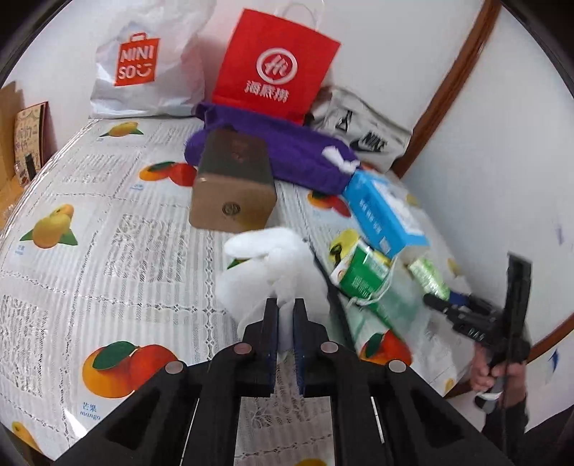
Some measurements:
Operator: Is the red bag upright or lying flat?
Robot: Upright
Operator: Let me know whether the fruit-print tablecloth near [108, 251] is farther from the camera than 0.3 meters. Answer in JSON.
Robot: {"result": false}
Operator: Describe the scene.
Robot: A table with a fruit-patterned cover holds a brown box, a crumpled white item, a purple cloth, a blue and white box and some green and white packaging. Shopping bags, including a red one, stand at the far end near a white wall. Dark gripper fingers reach in from the bottom, and a hand holds another dark device at the right.
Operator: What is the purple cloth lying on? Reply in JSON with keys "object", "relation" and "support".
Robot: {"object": "purple cloth", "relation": "on", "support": "table"}
